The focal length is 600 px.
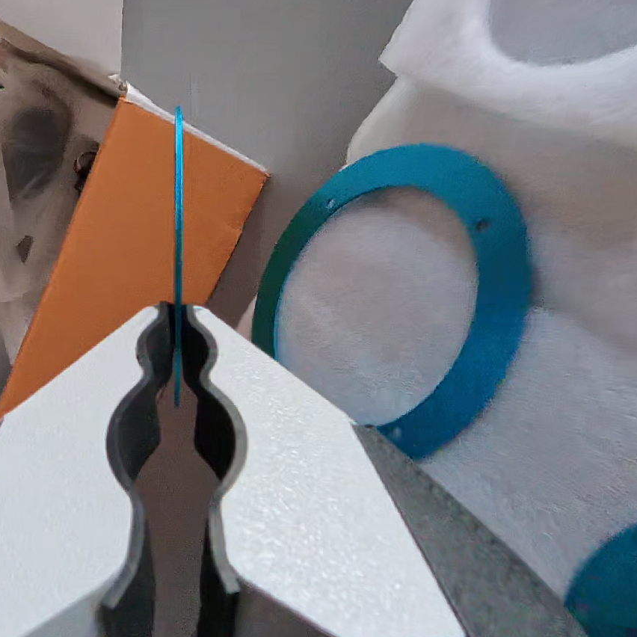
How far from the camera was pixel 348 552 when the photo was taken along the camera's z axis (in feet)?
0.248

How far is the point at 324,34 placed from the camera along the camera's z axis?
300 mm

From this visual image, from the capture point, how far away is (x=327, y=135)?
0.281 metres

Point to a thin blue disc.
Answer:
[178, 204]

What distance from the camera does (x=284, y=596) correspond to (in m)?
0.068

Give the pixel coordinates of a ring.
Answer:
(392, 297)

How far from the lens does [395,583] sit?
2.85 inches

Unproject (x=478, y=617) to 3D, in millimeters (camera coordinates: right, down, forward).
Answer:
(16, 34, 71)

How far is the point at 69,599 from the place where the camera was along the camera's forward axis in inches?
2.43

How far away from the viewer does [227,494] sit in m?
0.081

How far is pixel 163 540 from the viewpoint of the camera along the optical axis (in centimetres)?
28.7
